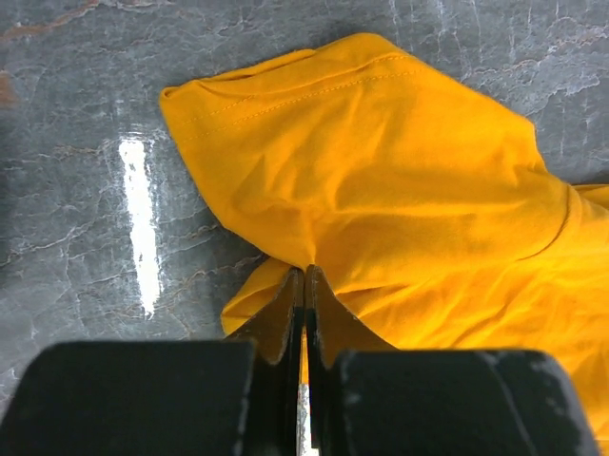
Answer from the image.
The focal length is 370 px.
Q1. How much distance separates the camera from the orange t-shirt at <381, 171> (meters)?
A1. 0.160 m.

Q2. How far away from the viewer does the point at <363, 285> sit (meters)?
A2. 0.162 m.

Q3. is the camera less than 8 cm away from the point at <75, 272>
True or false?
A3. False.

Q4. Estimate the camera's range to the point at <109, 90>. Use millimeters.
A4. 135 mm.

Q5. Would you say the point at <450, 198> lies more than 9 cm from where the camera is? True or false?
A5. True.

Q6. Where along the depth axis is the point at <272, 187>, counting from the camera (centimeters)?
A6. 15.0 cm.

